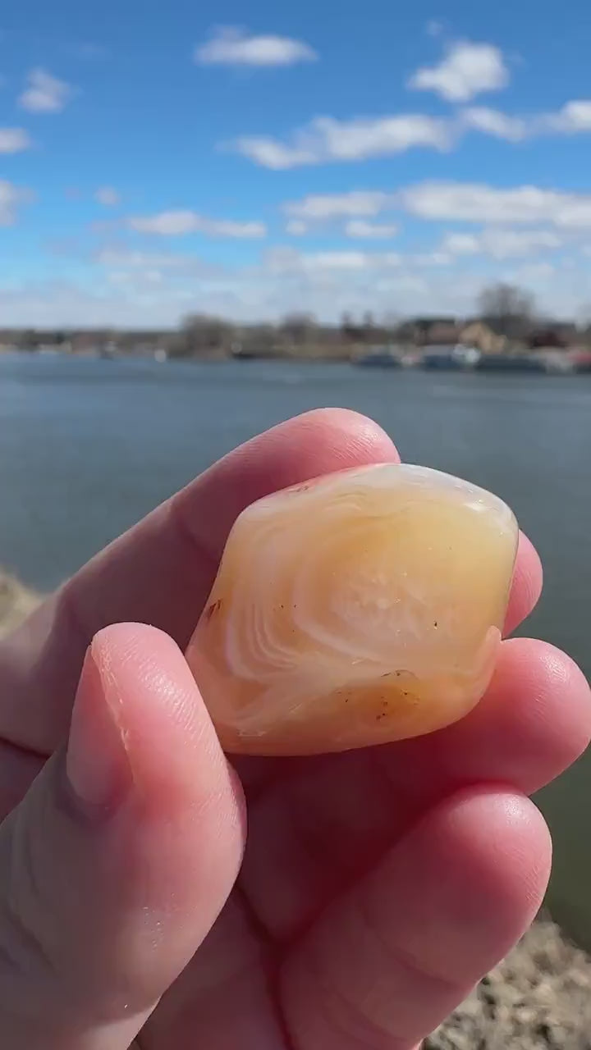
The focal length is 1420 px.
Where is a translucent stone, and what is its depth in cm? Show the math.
Location: (355, 612)
Endpoints: (209, 707), (509, 512)
Size in the image = sqrt((509 - 209)^2 + (707 - 512)^2) = 358 px
Actual size: about 3.8 cm
Distance from the camera = focal length * actual size / size in the image = 1420 * 3.8 / 358 = 15.1 cm
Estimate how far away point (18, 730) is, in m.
0.203
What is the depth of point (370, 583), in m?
0.150
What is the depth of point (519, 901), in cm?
15.5
